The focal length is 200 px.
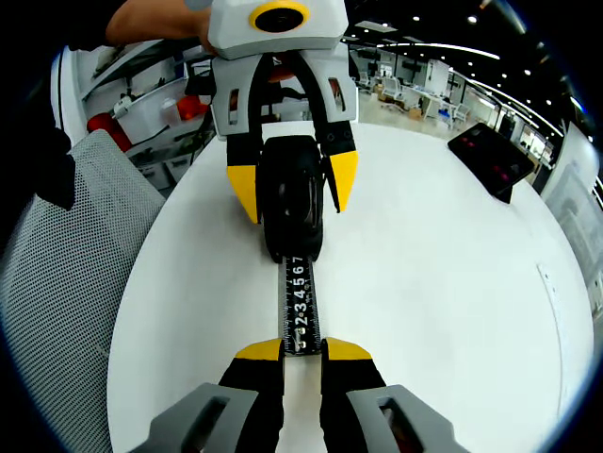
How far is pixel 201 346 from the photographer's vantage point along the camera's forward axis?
0.403 feet

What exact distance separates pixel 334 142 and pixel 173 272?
0.185 m

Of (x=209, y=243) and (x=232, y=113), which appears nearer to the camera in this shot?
(x=232, y=113)

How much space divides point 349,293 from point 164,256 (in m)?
0.191

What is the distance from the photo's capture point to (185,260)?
175 millimetres

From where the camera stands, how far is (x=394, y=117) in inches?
109.30

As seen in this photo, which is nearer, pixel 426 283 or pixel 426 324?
pixel 426 324

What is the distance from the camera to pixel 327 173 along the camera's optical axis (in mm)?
145

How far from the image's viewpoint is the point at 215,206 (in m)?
0.226

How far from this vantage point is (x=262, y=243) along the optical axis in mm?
187

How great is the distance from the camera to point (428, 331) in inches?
4.89

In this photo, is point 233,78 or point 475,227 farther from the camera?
point 475,227

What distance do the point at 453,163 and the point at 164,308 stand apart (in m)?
0.517

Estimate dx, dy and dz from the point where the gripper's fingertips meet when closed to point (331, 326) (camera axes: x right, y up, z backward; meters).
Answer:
(0.016, -0.001, -0.010)

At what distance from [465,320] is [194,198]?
1.119 ft

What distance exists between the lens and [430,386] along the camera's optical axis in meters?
0.096

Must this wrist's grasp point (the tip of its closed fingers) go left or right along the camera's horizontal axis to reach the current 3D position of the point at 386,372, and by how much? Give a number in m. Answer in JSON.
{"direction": "right", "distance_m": 0.055}

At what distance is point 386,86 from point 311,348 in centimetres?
501.6

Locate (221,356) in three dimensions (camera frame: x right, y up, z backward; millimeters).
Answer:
(-60, -85, -120)

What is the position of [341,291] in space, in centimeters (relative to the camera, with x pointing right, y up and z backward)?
(3.0, -4.0, -15.3)

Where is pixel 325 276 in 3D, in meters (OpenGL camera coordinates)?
(0.018, -0.030, -0.163)

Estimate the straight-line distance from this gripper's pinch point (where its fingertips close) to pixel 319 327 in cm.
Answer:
1.2

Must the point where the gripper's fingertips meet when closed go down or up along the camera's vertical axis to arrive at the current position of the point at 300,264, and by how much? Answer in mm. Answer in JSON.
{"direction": "up", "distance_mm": 43}

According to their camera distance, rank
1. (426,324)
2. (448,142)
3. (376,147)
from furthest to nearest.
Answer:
1. (448,142)
2. (376,147)
3. (426,324)

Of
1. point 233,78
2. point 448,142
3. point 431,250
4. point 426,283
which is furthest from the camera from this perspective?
point 448,142

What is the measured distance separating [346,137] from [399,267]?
11.9 centimetres

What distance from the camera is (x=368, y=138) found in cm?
34.8
